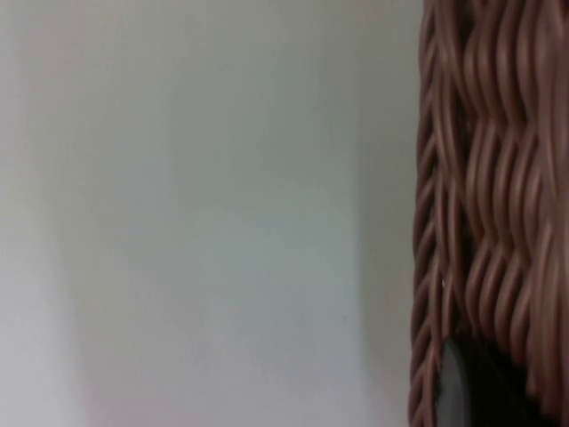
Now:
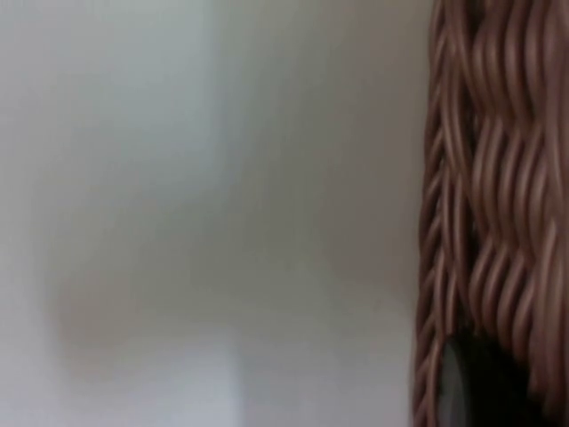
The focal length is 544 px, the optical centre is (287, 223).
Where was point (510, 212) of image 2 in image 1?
moved
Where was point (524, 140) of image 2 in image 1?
moved
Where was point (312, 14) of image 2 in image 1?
out of view
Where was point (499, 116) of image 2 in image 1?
moved
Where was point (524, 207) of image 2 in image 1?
moved
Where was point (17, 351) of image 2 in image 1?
out of view
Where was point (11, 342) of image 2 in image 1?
out of view
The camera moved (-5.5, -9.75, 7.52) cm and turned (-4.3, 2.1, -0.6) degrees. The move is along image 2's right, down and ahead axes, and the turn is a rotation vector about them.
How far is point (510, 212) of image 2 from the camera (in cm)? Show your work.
Match in image 1: it moved, so can't triangulate
Depth ≈ 11.0 cm
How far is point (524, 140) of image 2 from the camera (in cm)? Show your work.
Match in image 1: it moved, so can't triangulate
Depth ≈ 10.8 cm
